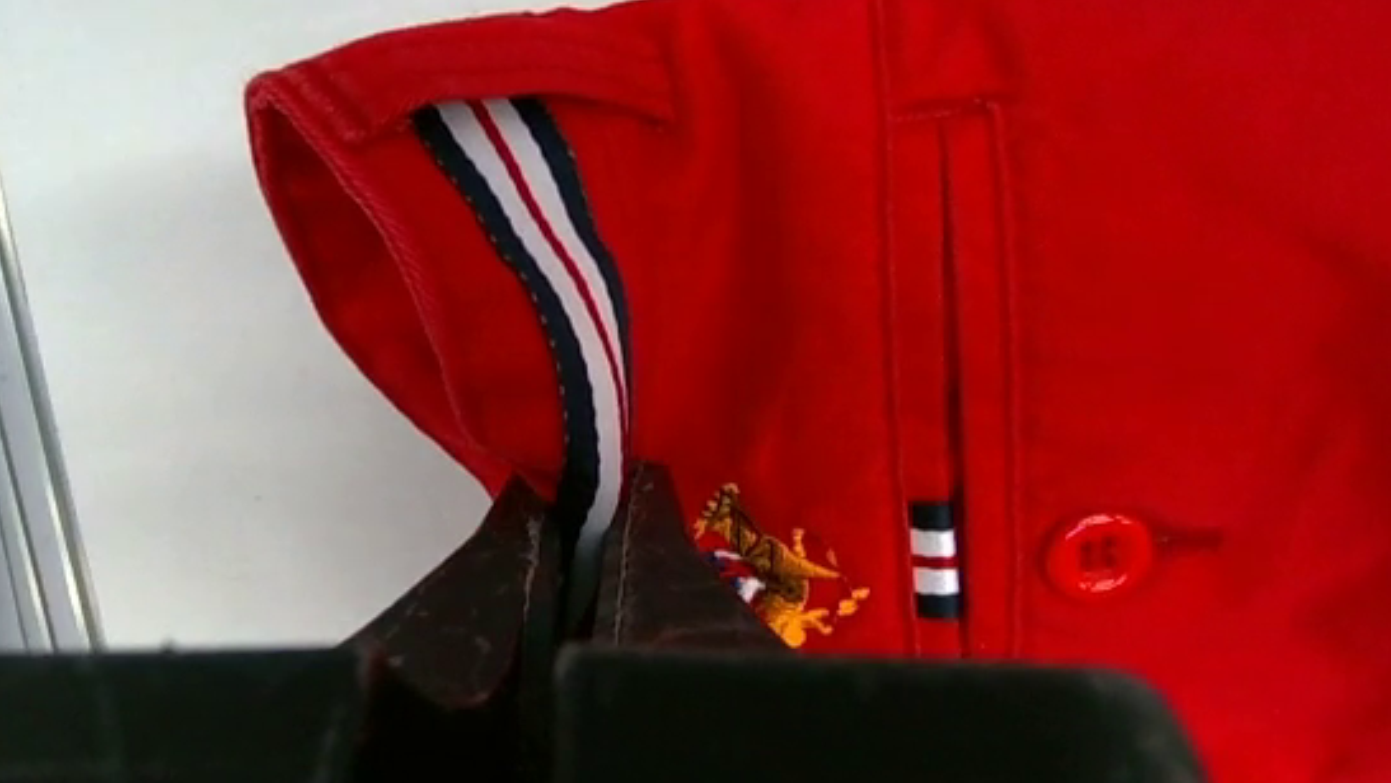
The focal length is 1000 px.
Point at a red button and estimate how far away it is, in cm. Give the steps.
Location: (1102, 552)
Endpoints: (1046, 555), (1153, 555)
Span in pixels = 1153 - 1046 = 107 px
Actual span: about 1.9 cm
Depth = focal length * actual span / span in pixels = 1000 * 1.9 / 107 = 17.8 cm
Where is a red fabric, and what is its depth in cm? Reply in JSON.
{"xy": [1084, 235], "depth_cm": 16.3}
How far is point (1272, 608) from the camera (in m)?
0.172
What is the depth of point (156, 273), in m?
0.240
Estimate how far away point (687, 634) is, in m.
0.083
